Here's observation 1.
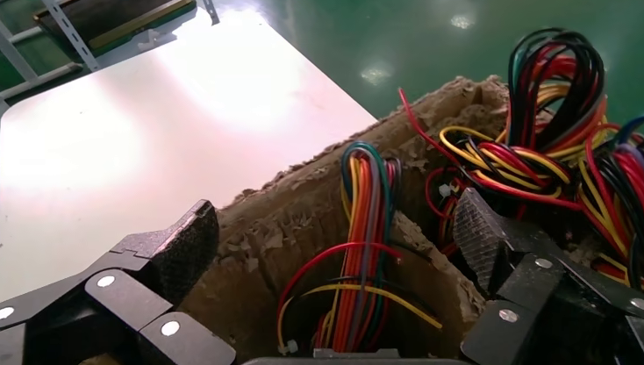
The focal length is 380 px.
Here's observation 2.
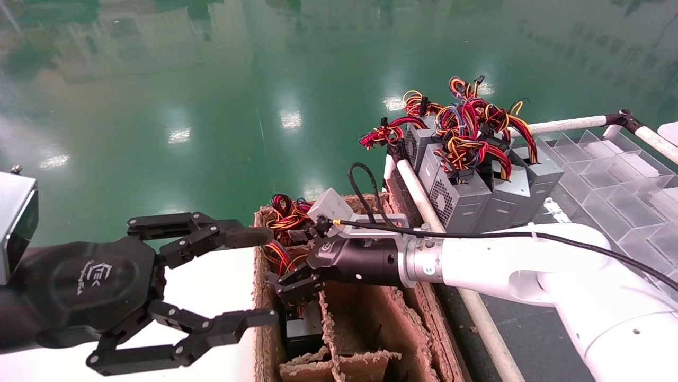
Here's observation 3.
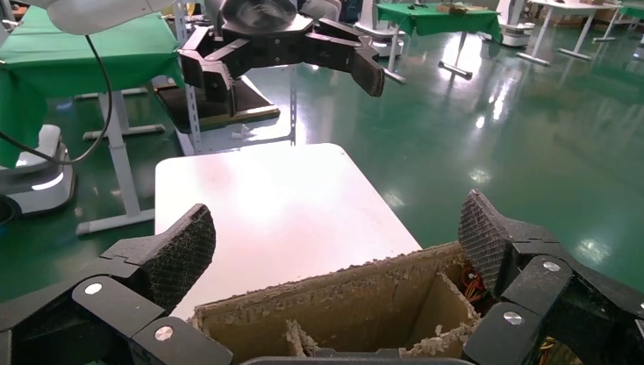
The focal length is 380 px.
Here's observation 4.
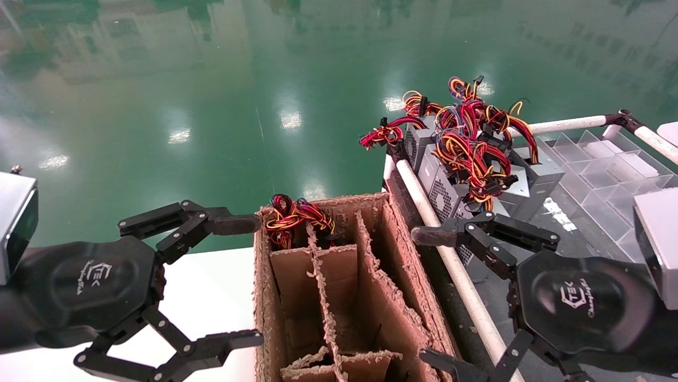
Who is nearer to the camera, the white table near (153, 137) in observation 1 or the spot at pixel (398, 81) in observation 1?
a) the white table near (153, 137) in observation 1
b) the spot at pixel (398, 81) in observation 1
a
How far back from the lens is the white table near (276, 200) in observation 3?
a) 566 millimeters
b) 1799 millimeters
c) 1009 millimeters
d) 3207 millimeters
c
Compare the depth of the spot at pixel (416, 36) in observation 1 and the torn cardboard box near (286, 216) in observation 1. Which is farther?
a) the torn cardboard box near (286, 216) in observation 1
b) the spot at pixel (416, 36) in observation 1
b
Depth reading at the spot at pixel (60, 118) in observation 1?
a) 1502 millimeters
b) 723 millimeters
b
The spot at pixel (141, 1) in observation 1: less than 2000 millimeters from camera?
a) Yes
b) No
a
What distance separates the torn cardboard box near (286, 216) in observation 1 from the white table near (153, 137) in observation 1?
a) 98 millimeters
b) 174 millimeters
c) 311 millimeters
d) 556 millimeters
d
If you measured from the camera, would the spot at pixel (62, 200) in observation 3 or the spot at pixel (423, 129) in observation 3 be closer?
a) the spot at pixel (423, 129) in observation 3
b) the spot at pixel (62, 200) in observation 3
b
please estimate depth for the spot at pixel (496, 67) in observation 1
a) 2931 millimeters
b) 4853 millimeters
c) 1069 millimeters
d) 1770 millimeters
d
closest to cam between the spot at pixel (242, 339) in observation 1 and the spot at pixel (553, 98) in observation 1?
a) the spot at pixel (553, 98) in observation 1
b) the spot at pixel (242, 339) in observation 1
a
